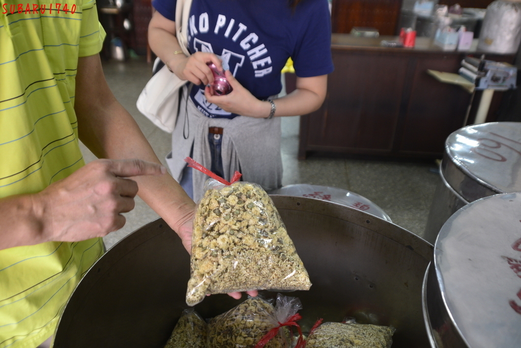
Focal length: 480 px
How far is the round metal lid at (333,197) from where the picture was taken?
1.40 m
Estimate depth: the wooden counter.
2.46 m
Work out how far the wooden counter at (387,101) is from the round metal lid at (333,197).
1.23 m
